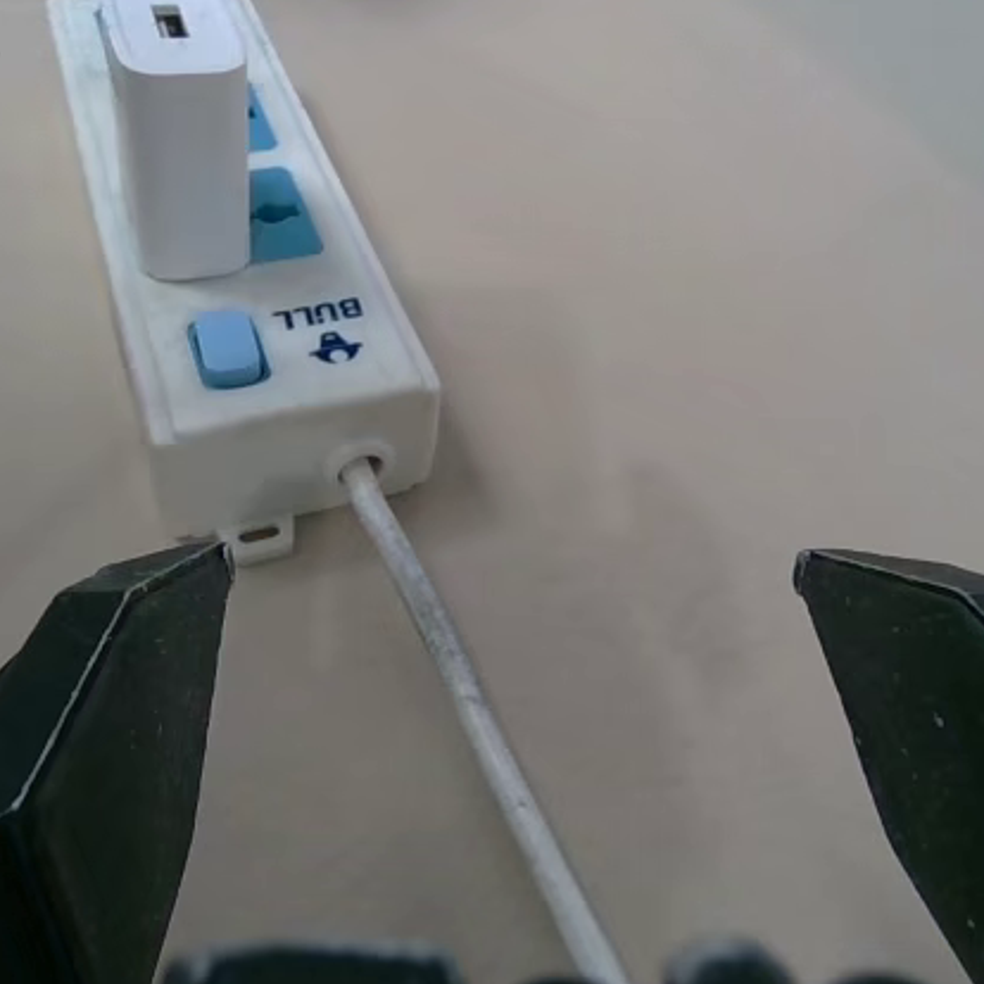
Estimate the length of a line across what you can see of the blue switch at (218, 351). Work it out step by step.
Physical size ≈ 1.2 cm
Opposite edges: (195, 358), (258, 339)
Size in the image = √((258 - 195)² + (358 - 339)²) = 66 px
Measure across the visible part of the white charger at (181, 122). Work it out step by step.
Physical size ≈ 2.2 cm
Opposite edges: (120, 131), (245, 113)
Size in the image = √((245 - 120)² + (131 - 113)²) = 126 px
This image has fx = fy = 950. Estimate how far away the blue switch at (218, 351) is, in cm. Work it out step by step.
Depth = focal length · physical size / size in the image = 950 · 1.2 / 66 = 17.3 cm
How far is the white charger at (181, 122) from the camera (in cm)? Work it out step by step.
Depth = focal length · physical size / size in the image = 950 · 2.2 / 126 = 16.6 cm
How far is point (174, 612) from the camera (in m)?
0.083
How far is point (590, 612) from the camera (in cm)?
18.9
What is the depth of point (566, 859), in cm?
15.1
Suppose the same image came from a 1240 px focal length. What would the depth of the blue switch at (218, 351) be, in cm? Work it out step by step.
Depth = focal length · physical size / size in the image = 1240 · 1.2 / 66 = 22.5 cm
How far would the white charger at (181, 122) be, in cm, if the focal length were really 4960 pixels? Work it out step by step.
Depth = focal length · physical size / size in the image = 4960 · 2.2 / 126 = 86.6 cm
